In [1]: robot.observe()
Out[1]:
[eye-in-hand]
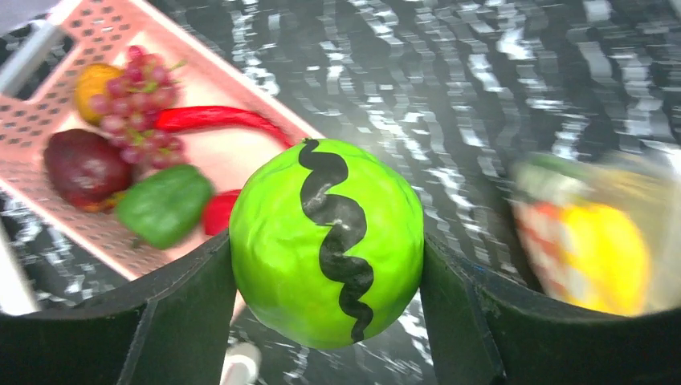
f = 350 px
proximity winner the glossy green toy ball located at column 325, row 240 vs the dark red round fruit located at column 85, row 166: The glossy green toy ball.
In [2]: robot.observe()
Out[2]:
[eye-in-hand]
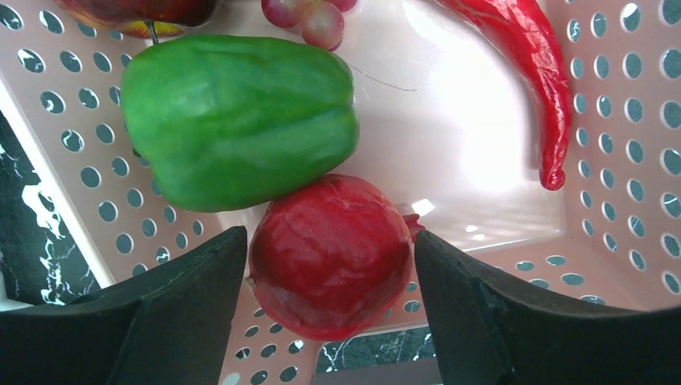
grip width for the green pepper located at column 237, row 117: 8.4 centimeters.
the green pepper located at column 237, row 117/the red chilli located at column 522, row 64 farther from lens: The red chilli.
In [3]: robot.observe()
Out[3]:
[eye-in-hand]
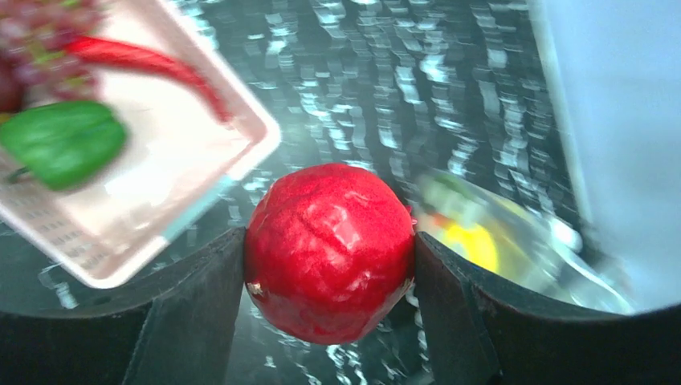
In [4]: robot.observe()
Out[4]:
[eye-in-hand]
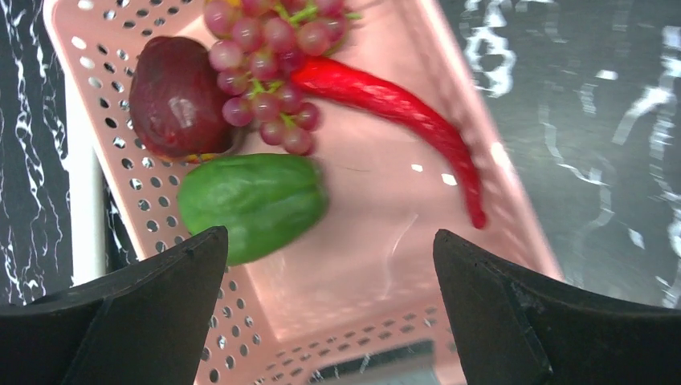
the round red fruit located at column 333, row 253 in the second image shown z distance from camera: 12.0 centimeters.
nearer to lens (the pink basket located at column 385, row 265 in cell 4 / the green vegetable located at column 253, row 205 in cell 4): The green vegetable.
